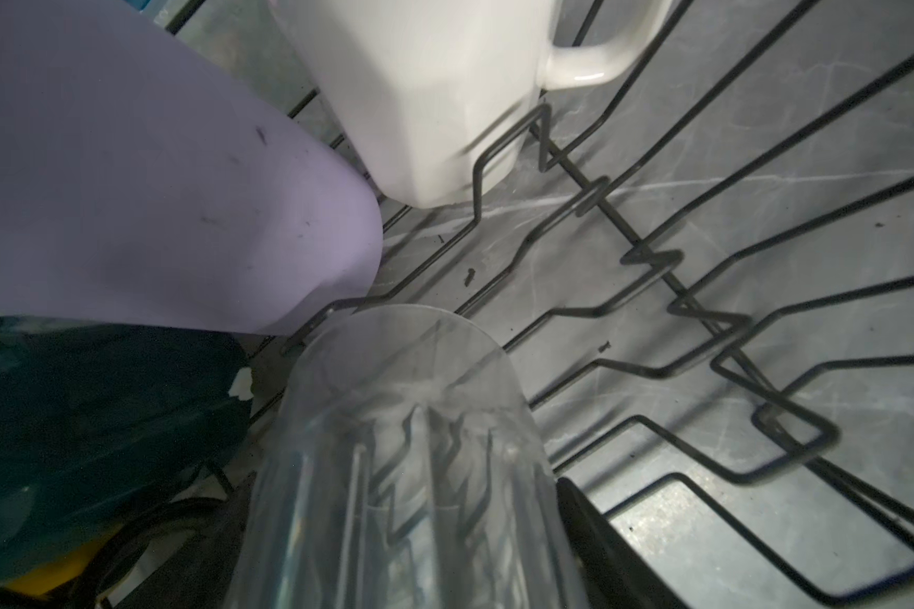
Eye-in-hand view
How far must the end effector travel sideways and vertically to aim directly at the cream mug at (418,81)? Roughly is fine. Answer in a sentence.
Relative to where the gripper currently aims, the cream mug at (418,81) lies 0.00 m right and 0.09 m up.
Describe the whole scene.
A dark wire rack stands over a grey, marble-patterned surface with a few small dark specks on it. A white mug and a lilac, rounded container are at the upper left, with a dark teal item below them. A clear, ridged plastic object is in the foreground at the bottom.
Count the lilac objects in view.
There is one lilac object.
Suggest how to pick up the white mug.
Grip it gently by its handle.
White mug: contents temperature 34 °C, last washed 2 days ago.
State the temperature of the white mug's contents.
The white mug's contents are at 34 °C.
